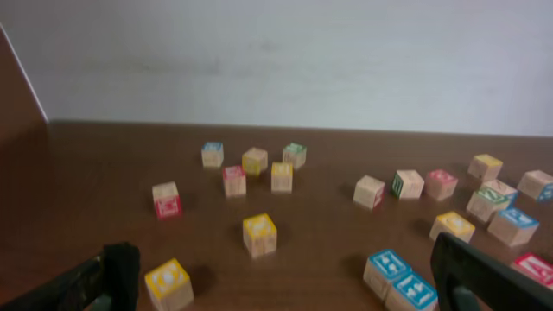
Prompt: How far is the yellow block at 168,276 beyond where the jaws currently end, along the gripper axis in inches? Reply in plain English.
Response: 4.3in forward.

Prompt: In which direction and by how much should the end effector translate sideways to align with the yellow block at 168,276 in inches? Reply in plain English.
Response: Around 3.9in left.

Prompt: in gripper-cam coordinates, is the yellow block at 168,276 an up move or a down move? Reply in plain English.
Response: Down, toward the yellow block at 168,276.

